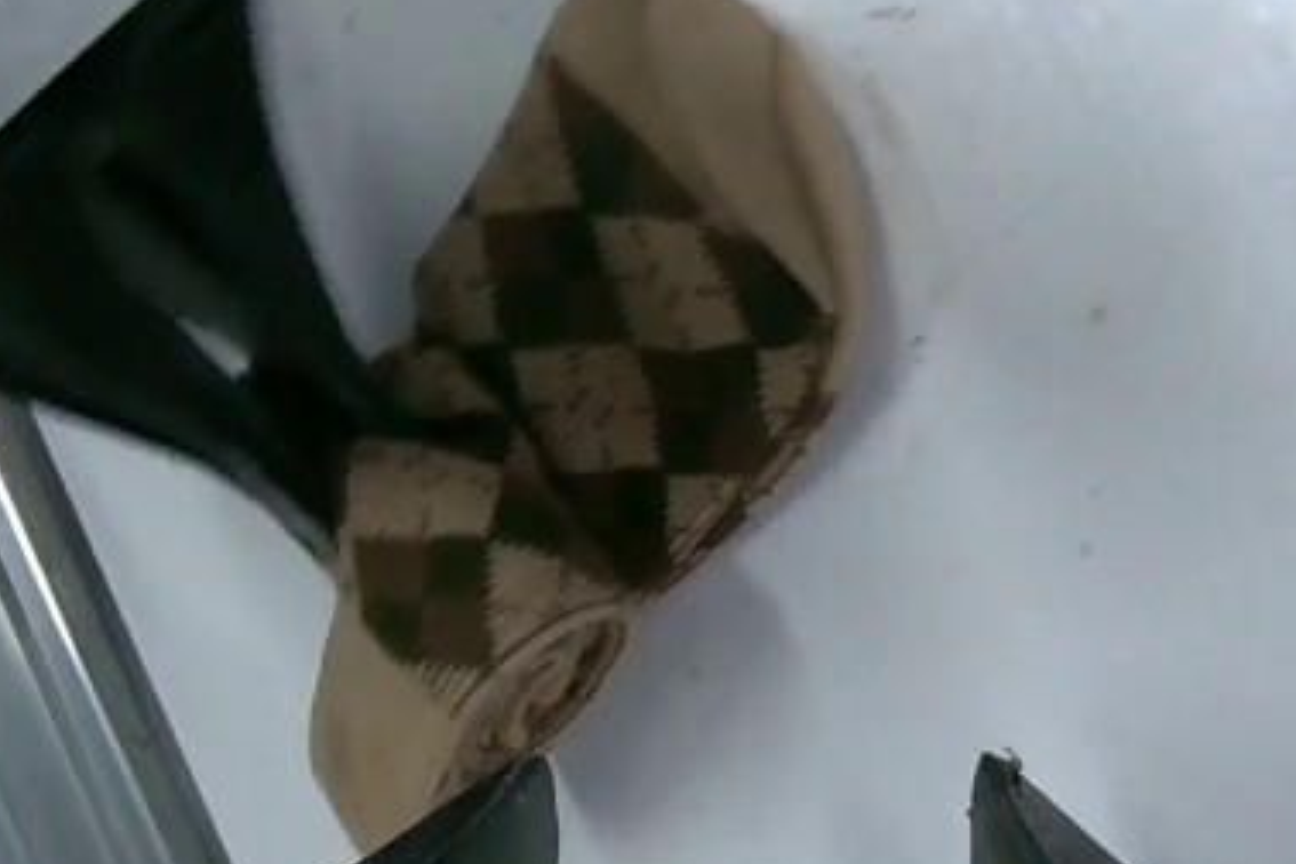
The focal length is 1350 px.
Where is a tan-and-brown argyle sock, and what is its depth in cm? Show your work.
Position in the image: (636, 296)
Edges: (348, 832), (788, 40)
Apparent span = √((788 − 348)² + (832 − 40)²) = 906 px
Real span ≈ 15.7 cm
Depth = focal length × real span / apparent span = 1350 × 15.7 / 906 = 23.4 cm
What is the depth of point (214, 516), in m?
0.305
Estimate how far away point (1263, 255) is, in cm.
21.5
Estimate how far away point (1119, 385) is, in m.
0.227
